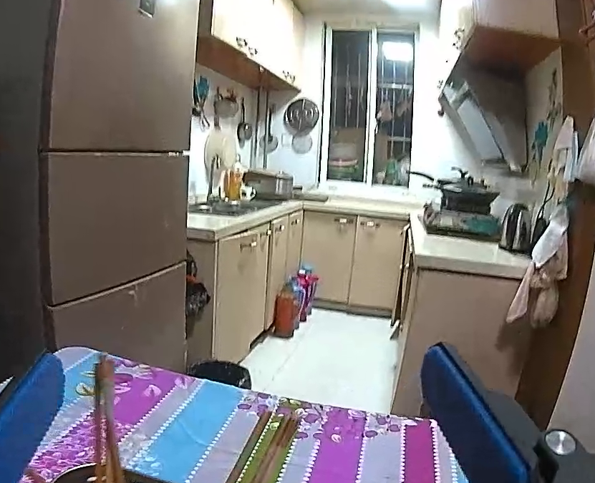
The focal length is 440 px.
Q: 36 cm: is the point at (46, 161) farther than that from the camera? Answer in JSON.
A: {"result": true}
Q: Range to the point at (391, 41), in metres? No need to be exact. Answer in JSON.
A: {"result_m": 3.29}
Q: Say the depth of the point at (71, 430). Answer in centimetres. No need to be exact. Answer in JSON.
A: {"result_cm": 50}
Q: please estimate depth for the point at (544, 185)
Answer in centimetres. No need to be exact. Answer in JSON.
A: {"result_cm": 163}
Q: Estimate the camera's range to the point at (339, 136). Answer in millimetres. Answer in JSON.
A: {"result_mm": 3541}
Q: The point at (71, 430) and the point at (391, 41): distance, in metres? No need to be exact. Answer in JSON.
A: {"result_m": 3.54}
